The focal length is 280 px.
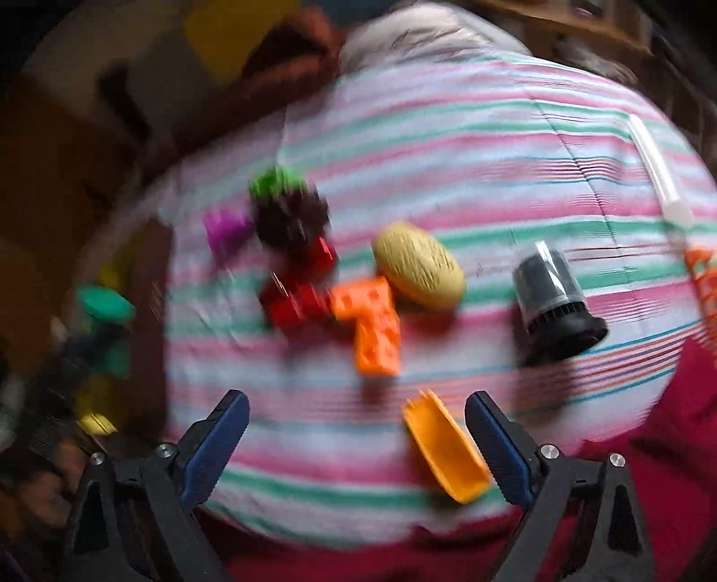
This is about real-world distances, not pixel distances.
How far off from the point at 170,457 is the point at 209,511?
10.94 inches

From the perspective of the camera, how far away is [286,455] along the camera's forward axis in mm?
219

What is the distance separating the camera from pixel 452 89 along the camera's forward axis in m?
0.263

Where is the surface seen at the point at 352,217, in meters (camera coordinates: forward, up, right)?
(0.258, 0.096, -0.004)

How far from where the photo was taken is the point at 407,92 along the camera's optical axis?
28.7 centimetres

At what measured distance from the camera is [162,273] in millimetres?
342

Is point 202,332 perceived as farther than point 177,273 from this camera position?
No

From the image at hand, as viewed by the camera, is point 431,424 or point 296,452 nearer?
point 431,424

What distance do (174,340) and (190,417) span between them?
4.30 inches

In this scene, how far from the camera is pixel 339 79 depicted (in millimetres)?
354

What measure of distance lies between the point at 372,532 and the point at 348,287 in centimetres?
20.7

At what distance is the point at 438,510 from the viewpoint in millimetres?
165

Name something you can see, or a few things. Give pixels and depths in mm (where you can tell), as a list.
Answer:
- orange block [374, 322]: 208 mm
- black-grey cylinder [554, 295]
- white tube [659, 174]
- red block [301, 298]: 235 mm
- orange basket [704, 286]

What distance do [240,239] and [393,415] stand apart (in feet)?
0.873

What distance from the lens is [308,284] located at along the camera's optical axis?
248 mm

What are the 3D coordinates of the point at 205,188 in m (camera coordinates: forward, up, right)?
(0.390, 0.222, -0.262)

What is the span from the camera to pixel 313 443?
0.699 ft

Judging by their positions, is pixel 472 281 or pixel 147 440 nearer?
pixel 472 281
